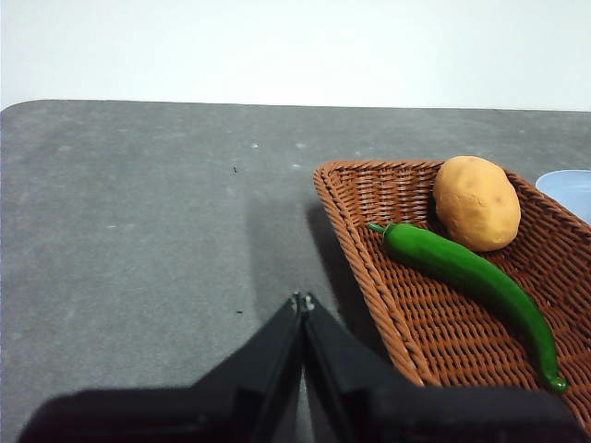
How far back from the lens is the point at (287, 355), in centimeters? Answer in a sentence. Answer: Measured from the camera, the point at (287, 355) is 9.5 centimeters away.
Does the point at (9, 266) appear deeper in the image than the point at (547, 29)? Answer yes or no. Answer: no
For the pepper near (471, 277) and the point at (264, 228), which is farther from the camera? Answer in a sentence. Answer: Between the pepper near (471, 277) and the point at (264, 228), the object deeper in the scene is the point at (264, 228).
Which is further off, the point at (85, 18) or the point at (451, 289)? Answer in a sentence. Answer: Between the point at (85, 18) and the point at (451, 289), the greater distance from the camera belongs to the point at (85, 18).
